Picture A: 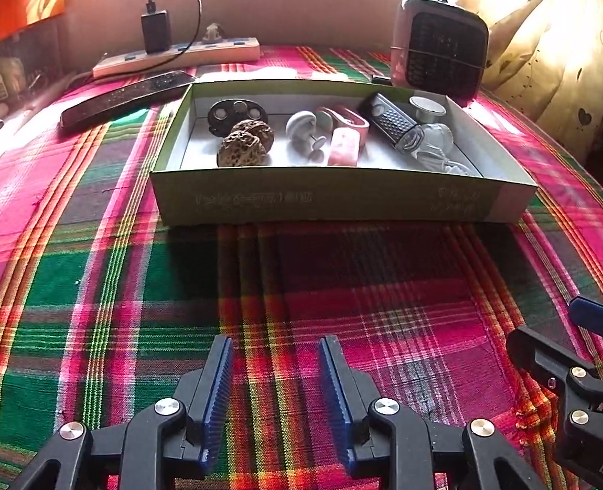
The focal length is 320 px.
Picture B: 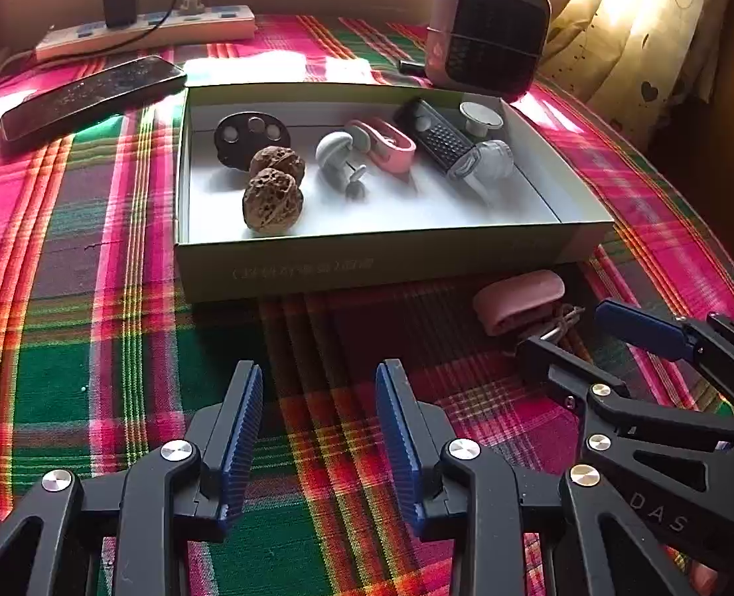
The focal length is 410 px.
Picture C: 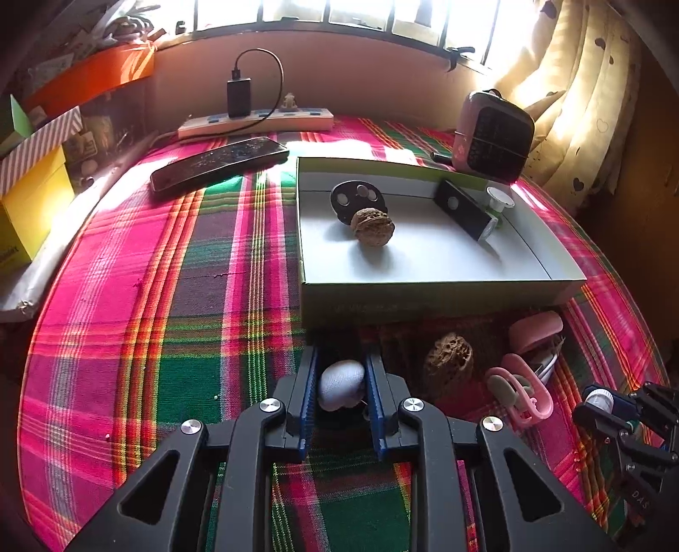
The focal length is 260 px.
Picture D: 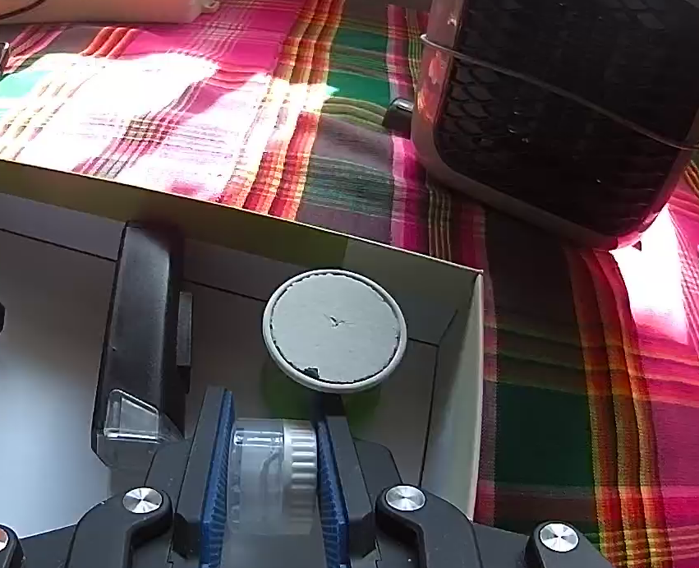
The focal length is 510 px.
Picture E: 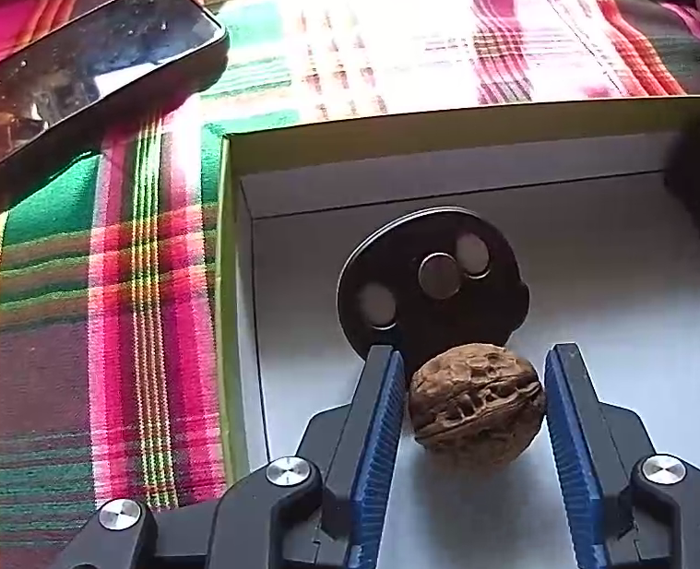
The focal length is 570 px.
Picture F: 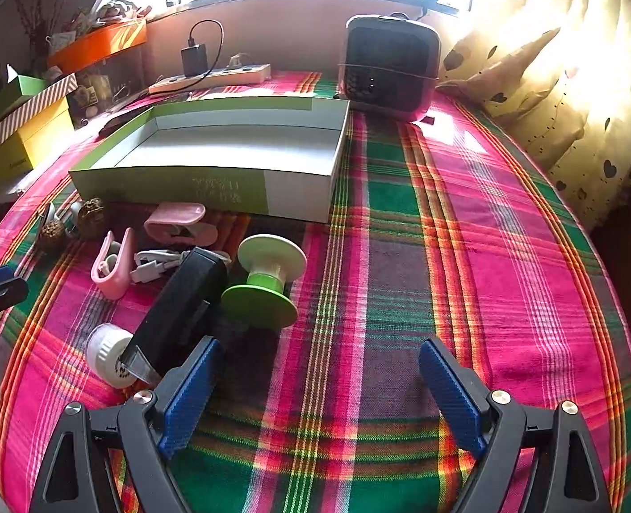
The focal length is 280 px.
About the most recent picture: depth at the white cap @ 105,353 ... 3.3 inches.
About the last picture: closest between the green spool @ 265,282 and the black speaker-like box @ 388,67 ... The green spool.
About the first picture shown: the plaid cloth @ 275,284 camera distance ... 5.9 inches.
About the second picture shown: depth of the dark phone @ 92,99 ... 9.2 inches.
